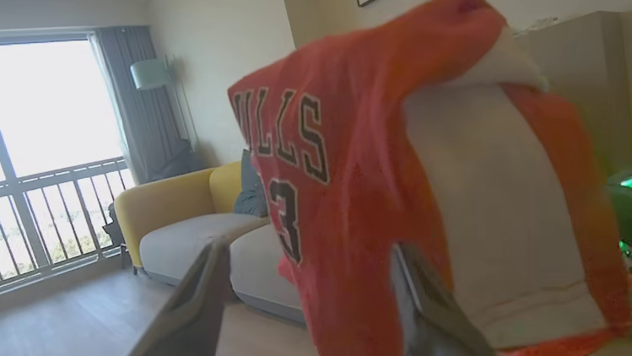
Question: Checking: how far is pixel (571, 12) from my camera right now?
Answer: 148.7 cm.

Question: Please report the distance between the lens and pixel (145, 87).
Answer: 330.4 cm.

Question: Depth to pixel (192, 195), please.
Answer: 275.4 cm.

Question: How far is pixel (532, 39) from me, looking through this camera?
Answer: 140.8 cm.

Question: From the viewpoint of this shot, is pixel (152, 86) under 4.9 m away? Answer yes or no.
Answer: Yes.

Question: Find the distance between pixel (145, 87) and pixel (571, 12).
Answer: 290.0 cm.

